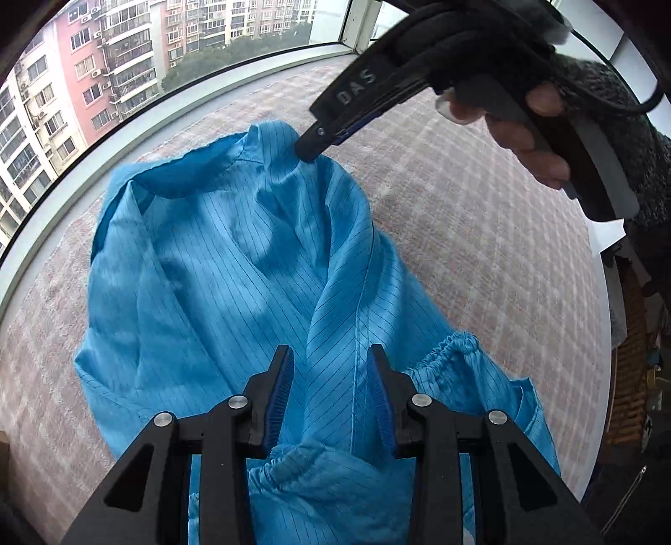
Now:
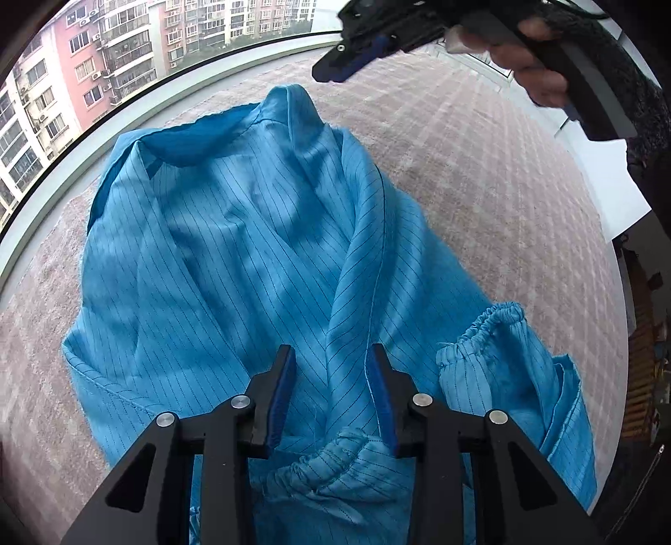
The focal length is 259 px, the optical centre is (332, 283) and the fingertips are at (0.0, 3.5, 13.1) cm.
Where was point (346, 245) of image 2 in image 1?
[317, 279]
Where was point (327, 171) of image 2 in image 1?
[302, 209]
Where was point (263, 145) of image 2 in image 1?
[245, 182]
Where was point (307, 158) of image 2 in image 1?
[283, 197]
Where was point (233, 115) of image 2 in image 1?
[219, 146]
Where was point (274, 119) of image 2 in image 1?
[255, 158]
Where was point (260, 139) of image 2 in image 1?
[243, 176]
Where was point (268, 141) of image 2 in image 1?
[249, 179]
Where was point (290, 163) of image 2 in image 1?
[266, 202]
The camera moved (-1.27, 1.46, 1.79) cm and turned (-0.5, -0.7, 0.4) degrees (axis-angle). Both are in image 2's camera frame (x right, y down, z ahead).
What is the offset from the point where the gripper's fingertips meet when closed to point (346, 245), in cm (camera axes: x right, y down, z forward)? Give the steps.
Same point in image 1: (317, 279)
Lens distortion: small
With the camera's turn undone = (317, 279) rotated by (0.5, 0.7, -0.4) degrees = (320, 277)
Parallax in y = 277 - 245 = 32 px
Pixels from centre = 277 - 283 = -6 px
Depth = (focal length × move down - pixels from centre × move ahead) / parallax = (259 × 1.46 - (-6) × 1.79) / 32 = (378.14 - (-10.74)) / 32 = 388.88 / 32 = 12.2 cm
Right of the camera = (x - centre x) × depth / focal length = (346 - 332) × 12.2 / 259 = 0.7 cm
Down from the camera = (y - centre y) × depth / focal length = (245 - 283) × 12.2 / 259 = -1.8 cm
Offset = (right, down, depth) - fingertips = (0.7, -1.8, 12.2) - (0.0, 3.5, 13.1) = (0.7, -5.3, -0.9) cm
Between the fingers? no
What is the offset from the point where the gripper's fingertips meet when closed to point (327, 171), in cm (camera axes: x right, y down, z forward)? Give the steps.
Same point in image 1: (302, 209)
Lens distortion: too large to triangulate
Depth ≈ 13.6 cm
Right of the camera ≈ -0.3 cm
Down from the camera ≈ -6.3 cm
Offset = (right, down, depth) - fingertips = (-0.3, -6.3, 13.6) - (0.0, 3.5, 13.1) = (-0.3, -9.8, 0.5) cm
Between the fingers? no
